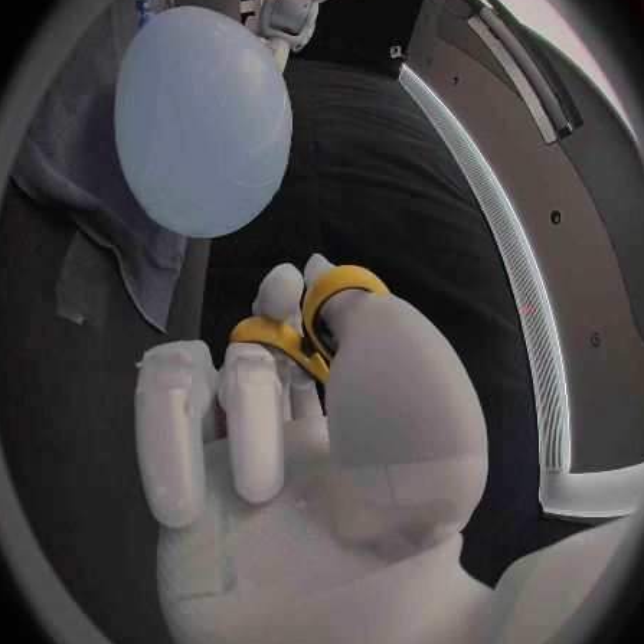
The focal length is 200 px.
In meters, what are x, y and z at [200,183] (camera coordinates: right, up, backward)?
(-0.096, 0.088, -0.121)

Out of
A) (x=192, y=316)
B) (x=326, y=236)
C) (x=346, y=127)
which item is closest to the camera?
(x=192, y=316)

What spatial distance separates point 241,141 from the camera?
11.7cm

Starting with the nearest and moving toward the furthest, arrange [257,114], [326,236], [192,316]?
1. [257,114]
2. [192,316]
3. [326,236]

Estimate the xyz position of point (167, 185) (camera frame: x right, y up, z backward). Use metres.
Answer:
(-0.122, 0.087, -0.110)

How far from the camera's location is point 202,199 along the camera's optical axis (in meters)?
0.13

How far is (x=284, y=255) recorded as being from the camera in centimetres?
75.2

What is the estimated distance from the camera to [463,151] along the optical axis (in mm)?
1111

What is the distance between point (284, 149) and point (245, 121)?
54 millimetres

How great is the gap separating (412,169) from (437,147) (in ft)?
1.81

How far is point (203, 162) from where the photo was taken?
0.11 metres

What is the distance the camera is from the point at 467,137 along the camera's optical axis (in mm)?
1031

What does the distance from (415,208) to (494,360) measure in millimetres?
816

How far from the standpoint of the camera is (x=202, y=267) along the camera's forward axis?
0.34 metres

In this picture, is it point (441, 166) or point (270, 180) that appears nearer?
point (270, 180)

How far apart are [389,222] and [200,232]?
0.92 meters

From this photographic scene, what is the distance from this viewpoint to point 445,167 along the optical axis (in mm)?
1144

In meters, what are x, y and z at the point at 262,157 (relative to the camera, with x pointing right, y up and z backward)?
(-0.050, 0.112, -0.139)

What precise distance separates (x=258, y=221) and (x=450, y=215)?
1.12m

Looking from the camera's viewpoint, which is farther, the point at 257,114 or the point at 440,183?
the point at 440,183

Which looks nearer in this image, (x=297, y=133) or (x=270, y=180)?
(x=270, y=180)

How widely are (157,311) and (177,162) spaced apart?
0.562ft

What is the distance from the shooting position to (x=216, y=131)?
0.333 feet
